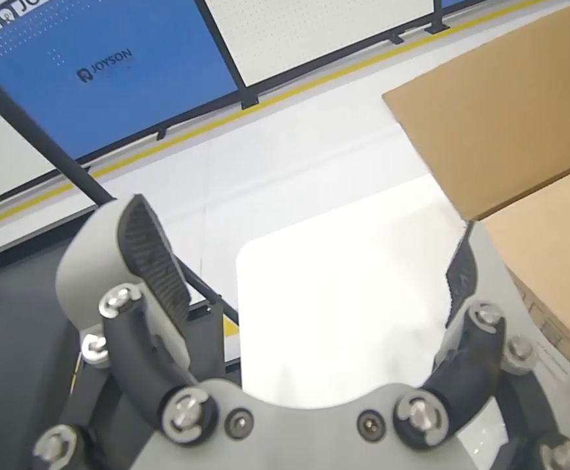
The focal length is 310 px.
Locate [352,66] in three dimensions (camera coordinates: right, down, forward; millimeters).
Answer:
(473, -1199, 2086)

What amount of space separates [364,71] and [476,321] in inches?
89.27

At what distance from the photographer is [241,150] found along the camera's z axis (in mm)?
1929

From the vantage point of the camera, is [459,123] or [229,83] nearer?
[459,123]

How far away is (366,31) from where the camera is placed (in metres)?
2.005

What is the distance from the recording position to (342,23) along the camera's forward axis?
1.953m

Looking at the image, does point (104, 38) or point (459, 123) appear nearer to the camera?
point (459, 123)

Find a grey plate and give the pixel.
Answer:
(302, 467)

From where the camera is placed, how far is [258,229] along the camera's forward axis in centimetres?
145.3

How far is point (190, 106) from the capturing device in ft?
7.432

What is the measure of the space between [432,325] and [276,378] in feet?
0.590

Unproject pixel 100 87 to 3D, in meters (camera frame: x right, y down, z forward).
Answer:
(-1.247, -0.990, 2.051)

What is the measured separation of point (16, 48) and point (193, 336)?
2248mm

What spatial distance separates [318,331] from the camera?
0.376m

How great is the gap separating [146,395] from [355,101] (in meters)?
1.989

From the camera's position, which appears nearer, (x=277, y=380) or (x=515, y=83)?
(x=515, y=83)

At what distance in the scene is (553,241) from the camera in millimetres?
178

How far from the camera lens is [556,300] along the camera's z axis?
0.160 metres
